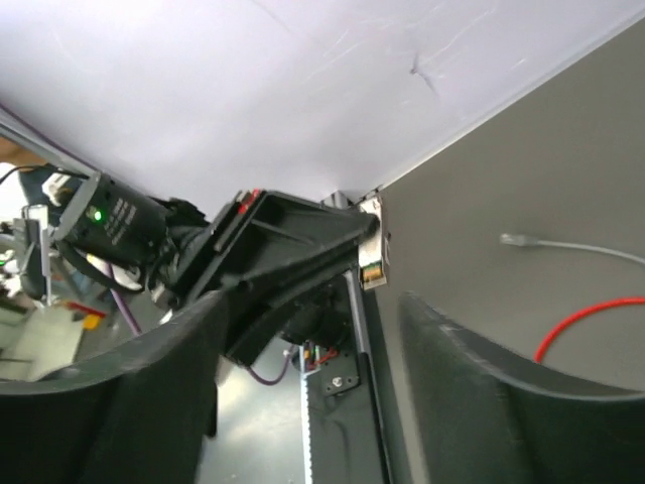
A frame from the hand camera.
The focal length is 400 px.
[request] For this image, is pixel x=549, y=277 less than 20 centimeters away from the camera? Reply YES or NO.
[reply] NO
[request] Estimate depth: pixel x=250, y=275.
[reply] 22 centimeters
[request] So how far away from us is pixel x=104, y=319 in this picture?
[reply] 368 centimeters
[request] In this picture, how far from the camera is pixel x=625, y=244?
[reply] 43 centimeters
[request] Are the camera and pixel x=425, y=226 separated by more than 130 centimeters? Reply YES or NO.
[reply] NO
